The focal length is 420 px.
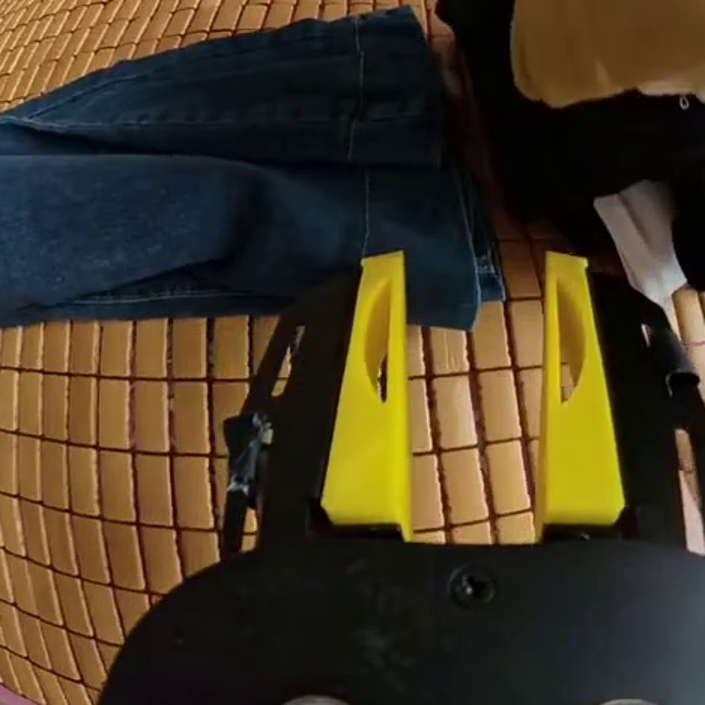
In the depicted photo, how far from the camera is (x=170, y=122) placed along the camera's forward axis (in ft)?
0.858

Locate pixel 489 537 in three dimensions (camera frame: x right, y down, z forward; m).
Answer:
(0.064, 0.098, 0.205)

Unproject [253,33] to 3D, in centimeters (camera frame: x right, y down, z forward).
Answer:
(-9.6, -24.1, 27.4)

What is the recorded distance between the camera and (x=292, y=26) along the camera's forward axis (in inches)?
10.69

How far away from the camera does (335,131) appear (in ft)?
0.815

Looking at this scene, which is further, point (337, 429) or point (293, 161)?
point (293, 161)

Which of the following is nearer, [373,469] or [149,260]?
[373,469]

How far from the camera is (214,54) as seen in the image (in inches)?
10.70

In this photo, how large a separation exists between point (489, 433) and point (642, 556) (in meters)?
0.172

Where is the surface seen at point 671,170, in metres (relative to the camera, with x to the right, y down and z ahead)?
(0.133, -0.074, 0.131)

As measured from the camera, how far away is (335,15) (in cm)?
28.2

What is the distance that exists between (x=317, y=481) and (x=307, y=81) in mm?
279

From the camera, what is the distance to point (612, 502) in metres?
0.057

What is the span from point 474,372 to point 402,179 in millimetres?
121

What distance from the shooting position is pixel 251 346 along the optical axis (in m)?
0.230

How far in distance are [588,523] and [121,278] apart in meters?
0.251

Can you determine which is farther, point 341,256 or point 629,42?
point 341,256

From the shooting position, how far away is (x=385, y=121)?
0.247 meters

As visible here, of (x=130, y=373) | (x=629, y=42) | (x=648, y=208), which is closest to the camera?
(x=629, y=42)

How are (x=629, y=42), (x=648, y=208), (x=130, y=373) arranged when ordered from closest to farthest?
(x=629, y=42) → (x=648, y=208) → (x=130, y=373)

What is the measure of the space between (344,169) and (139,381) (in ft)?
0.563

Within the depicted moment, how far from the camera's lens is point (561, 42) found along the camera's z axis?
0.246 ft

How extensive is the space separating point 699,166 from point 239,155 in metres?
0.260
